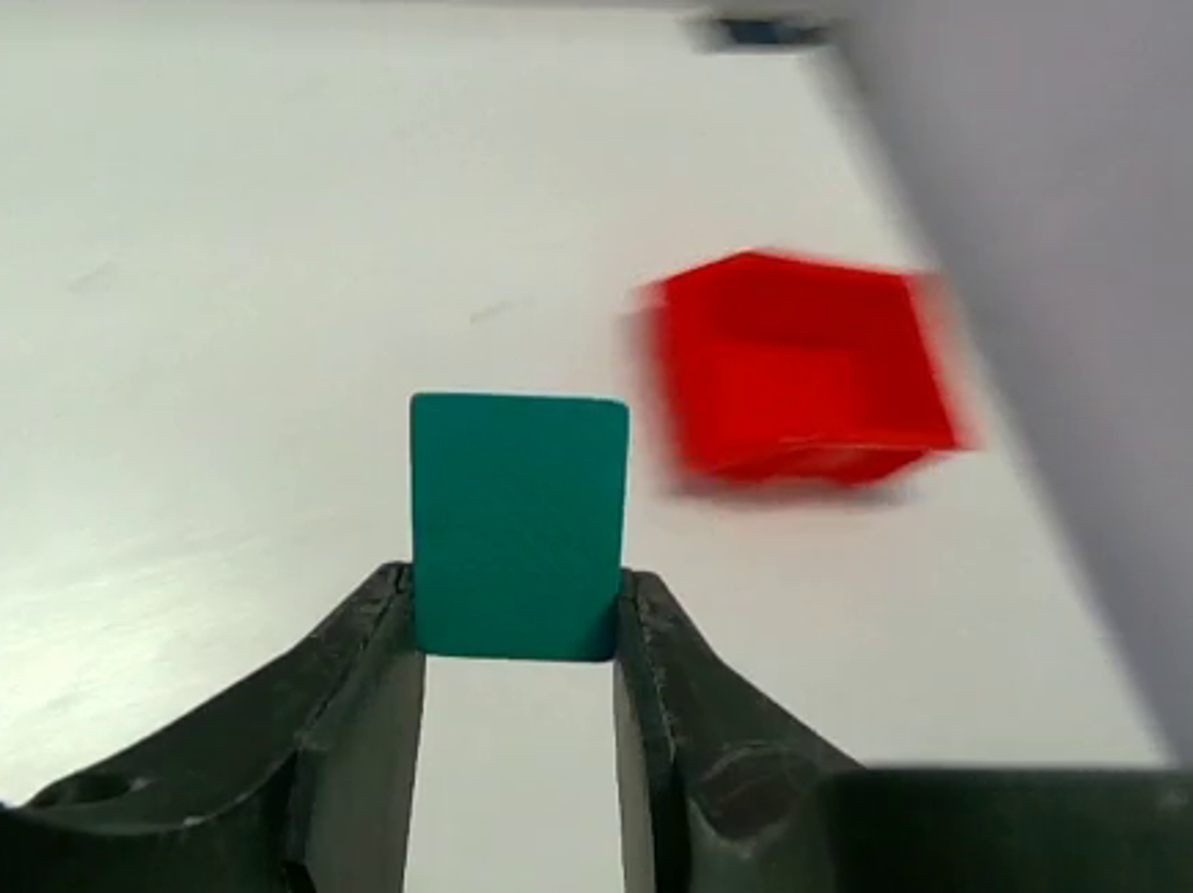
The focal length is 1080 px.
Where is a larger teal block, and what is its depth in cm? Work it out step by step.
Pixel: (520, 476)
Edges: (509, 655), (520, 397)
Apparent span = sqrt((520 - 509)^2 + (655 - 397)^2) = 258 px
Real span ≈ 3.2 cm
Distance = focal length * real span / apparent span = 1080 * 3.2 / 258 = 13.4 cm
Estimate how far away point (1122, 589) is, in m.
0.775
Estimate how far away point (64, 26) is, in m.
0.514
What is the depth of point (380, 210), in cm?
56.6
